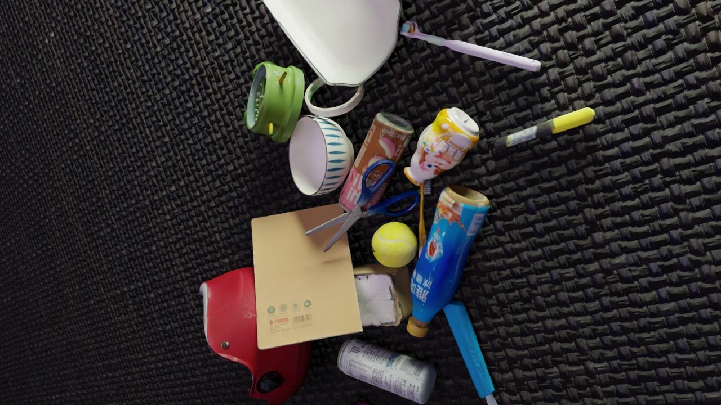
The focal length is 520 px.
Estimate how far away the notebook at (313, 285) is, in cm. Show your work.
Endpoints: (288, 212), (311, 340)
Actual size ≈ 19.2 cm
Size in the image = sqrt((311 - 288)^2 + (340 - 212)^2) = 130 px
Distance = focal length * actual size / size in the image = 520 * 19.2 / 130 = 76.8 cm
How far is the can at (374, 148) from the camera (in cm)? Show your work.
Endpoints: (394, 114), (348, 211)
Actual size ≈ 15.3 cm
Size in the image = sqrt((394 - 348)^2 + (211 - 114)^2) = 107 px
Distance = focal length * actual size / size in the image = 520 * 15.3 / 107 = 74.4 cm
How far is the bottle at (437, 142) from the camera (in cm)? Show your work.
Endpoints: (468, 115), (410, 181)
Actual size ≈ 11.5 cm
Size in the image = sqrt((468 - 410)^2 + (181 - 115)^2) = 88 px
Distance = focal length * actual size / size in the image = 520 * 11.5 / 88 = 68.0 cm
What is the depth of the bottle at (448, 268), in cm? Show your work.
Endpoints: (469, 188), (411, 334)
Actual size ≈ 21.3 cm
Size in the image = sqrt((469 - 411)^2 + (334 - 188)^2) = 157 px
Distance = focal length * actual size / size in the image = 520 * 21.3 / 157 = 70.5 cm
